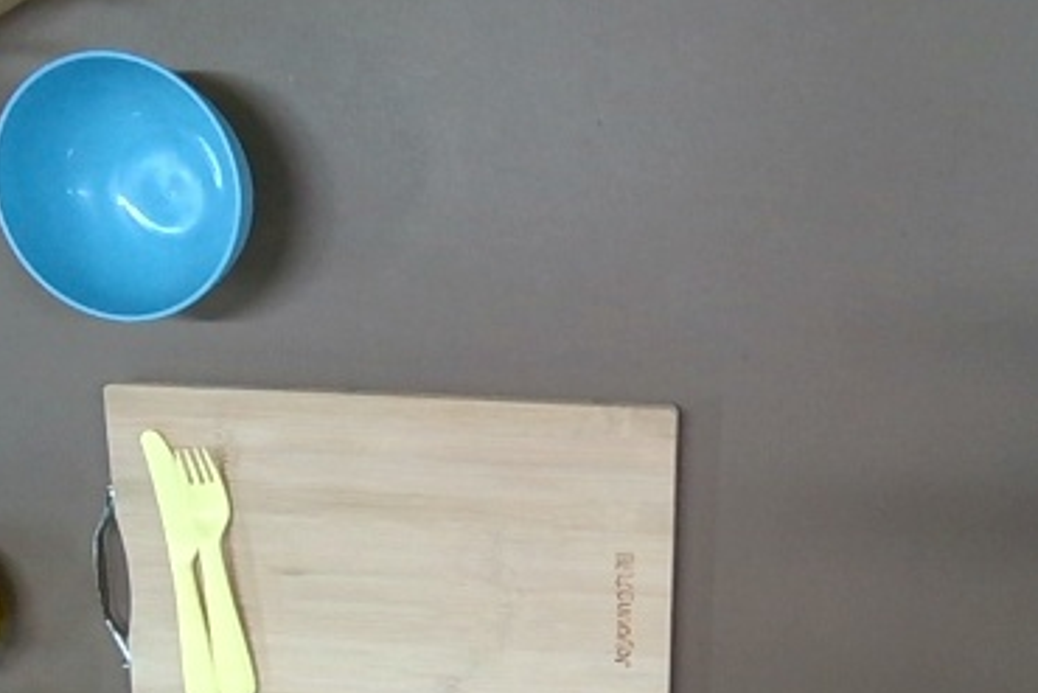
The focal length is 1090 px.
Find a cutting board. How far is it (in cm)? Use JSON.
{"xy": [450, 565], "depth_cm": 62.9}
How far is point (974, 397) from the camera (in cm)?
59.8
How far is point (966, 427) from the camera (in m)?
0.602
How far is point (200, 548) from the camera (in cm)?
63.3
